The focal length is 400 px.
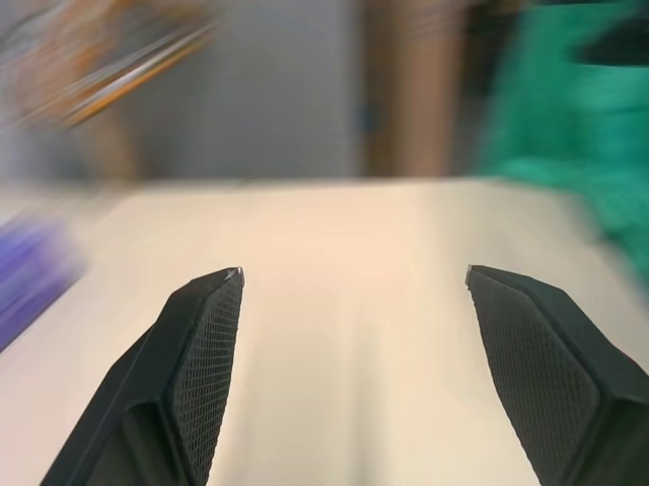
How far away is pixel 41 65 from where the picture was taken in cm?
40.1

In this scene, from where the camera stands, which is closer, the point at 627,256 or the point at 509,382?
the point at 509,382

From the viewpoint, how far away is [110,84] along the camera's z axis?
1.344ft

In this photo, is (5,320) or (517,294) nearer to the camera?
(517,294)

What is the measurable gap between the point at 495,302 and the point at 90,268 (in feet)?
1.27

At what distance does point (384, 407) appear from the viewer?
22.6cm

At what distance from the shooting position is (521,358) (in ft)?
0.25

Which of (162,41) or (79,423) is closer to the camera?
(79,423)

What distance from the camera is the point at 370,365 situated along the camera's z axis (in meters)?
0.25

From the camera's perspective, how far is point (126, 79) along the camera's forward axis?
16.73 inches

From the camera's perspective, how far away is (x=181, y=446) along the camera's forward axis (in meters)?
0.06

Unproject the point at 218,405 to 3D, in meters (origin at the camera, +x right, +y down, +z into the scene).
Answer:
(-0.022, 0.032, 0.081)

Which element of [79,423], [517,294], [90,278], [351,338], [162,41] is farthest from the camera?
[162,41]

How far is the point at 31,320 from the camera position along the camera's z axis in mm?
321

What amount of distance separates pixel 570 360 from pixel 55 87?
0.51m

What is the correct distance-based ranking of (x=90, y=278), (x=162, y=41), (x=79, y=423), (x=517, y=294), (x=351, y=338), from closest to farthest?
1. (x=79, y=423)
2. (x=517, y=294)
3. (x=351, y=338)
4. (x=90, y=278)
5. (x=162, y=41)

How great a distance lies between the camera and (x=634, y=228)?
326 mm

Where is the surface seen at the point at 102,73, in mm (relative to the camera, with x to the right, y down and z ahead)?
(-228, -178, 404)

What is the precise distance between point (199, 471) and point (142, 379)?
0.066 ft

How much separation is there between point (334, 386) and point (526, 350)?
18.2 centimetres

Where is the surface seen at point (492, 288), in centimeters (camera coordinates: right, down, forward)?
(3.8, 0.9, 9.1)
